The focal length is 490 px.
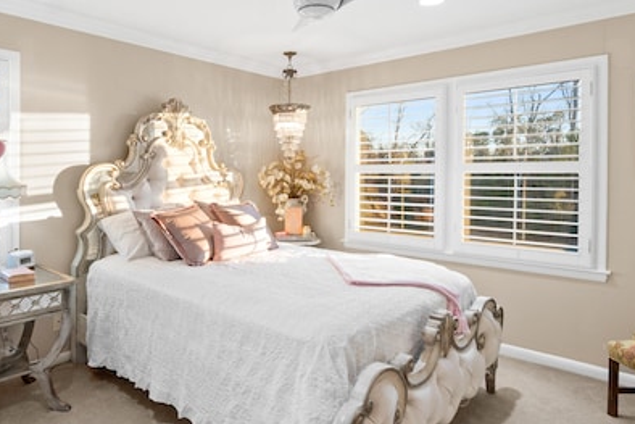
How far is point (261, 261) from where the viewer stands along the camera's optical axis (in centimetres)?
328

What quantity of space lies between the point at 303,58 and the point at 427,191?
5.90ft

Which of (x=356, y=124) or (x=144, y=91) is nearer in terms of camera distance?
(x=144, y=91)

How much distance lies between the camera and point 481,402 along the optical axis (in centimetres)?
322

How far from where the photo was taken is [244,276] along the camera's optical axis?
285cm

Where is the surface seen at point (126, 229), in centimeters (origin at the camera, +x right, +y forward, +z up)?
(-133, 329, -12)

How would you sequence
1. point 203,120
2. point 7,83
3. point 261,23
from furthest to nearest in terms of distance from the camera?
point 203,120, point 261,23, point 7,83

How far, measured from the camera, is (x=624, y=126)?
348cm

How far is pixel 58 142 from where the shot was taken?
3.33m

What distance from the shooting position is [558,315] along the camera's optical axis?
12.5ft

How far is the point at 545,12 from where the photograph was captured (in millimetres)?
3581

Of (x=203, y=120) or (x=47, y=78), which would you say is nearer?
(x=47, y=78)

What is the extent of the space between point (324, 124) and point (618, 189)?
2554 mm

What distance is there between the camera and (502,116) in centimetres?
399

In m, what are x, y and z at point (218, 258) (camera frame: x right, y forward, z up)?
(-0.67, 3.26, -0.31)

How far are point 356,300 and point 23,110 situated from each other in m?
2.55

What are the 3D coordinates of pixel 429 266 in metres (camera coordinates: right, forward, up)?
(0.70, 3.27, -0.34)

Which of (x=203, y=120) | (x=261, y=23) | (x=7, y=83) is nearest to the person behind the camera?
(x=7, y=83)

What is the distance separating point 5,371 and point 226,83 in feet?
9.92

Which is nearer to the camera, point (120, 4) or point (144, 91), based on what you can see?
point (120, 4)

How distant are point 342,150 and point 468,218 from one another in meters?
1.38

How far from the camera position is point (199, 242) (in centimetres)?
319

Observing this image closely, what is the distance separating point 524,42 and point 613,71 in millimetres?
636
